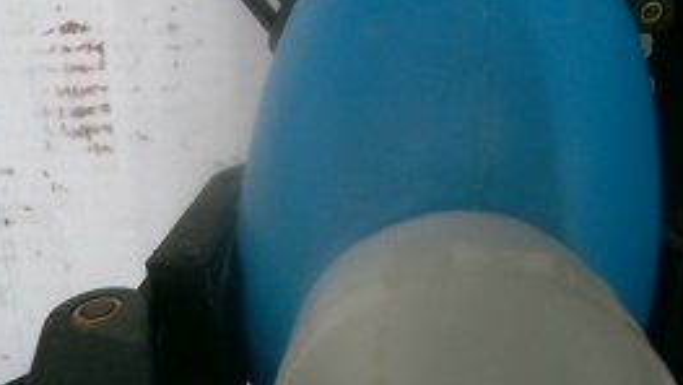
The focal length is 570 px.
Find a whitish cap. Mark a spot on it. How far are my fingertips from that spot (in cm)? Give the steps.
Where the fingertips would meet: pixel (416, 201), depth ~ 11.4 cm
Whitish cap: pixel (476, 360), depth ~ 4.8 cm
Ahead = object depth - fingertip depth = 4.8 - 11.4 = -6.6 cm
Right of the fingertips ~ 0.0 cm
Down from the fingertips ~ 0.9 cm
Total distance = sqrt(ahead**2 + right**2 + down**2) = sqrt((-6.6)**2 + 0.0**2 + 0.9**2) = 6.7 cm
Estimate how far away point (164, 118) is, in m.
0.326
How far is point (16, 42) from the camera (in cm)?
31.2
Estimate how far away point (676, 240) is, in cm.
7.8
